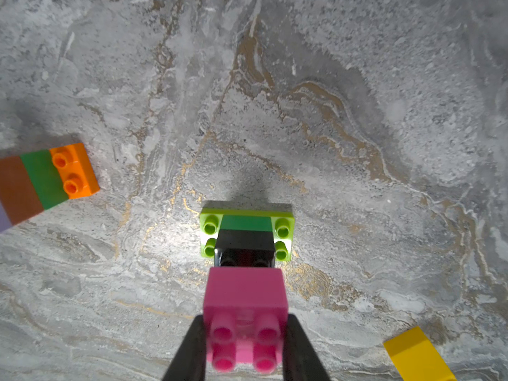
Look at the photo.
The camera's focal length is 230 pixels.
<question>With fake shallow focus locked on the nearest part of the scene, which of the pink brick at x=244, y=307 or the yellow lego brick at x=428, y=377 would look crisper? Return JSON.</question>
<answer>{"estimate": "the pink brick"}</answer>
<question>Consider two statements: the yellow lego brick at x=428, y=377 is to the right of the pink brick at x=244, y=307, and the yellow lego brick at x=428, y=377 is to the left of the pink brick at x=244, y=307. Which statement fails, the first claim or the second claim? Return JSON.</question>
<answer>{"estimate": "the second claim"}</answer>
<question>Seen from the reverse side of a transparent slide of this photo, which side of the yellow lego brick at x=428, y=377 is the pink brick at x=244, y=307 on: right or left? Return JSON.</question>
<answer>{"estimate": "right"}</answer>
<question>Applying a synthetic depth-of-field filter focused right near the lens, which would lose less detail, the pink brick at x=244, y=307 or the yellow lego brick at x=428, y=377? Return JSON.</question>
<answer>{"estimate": "the pink brick"}</answer>
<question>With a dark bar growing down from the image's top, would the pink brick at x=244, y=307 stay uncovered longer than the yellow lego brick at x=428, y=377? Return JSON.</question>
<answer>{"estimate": "no"}</answer>
